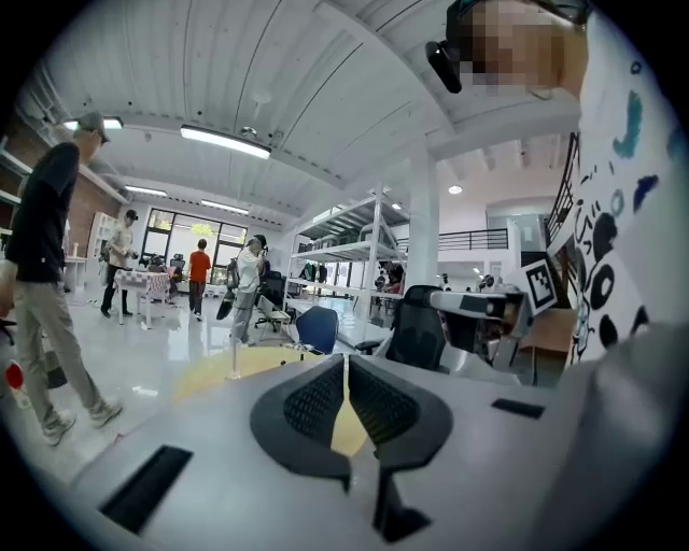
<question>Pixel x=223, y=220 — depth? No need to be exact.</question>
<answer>I'd estimate 4.5 meters.</answer>
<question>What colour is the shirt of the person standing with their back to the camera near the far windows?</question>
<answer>Orange-red</answer>
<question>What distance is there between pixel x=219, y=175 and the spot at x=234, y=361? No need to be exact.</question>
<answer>4.0 meters</answer>
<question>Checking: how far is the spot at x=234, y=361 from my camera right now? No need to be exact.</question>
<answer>That's 0.4 meters.</answer>
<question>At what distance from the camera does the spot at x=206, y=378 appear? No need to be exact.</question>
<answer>0.4 meters or so.</answer>
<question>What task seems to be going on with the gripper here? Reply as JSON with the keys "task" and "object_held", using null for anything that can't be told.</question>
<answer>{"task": null, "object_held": null}</answer>
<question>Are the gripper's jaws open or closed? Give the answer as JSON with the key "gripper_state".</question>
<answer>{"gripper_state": "open"}</answer>
